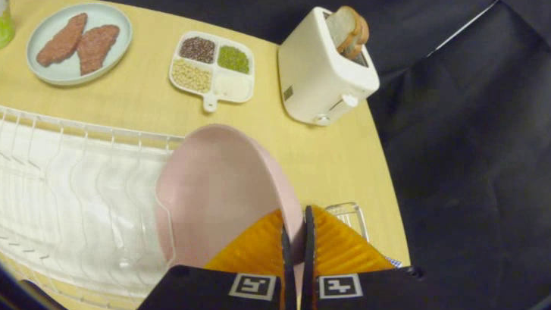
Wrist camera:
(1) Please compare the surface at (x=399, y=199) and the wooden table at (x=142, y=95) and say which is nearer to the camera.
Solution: The wooden table at (x=142, y=95)
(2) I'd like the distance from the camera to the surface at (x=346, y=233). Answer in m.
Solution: 0.116 metres
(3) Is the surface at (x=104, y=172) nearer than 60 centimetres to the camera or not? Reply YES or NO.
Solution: YES
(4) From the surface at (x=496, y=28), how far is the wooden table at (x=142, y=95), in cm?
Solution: 101.6 centimetres
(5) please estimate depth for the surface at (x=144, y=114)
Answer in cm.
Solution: 34.2 centimetres
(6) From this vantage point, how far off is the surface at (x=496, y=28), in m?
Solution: 0.434 metres
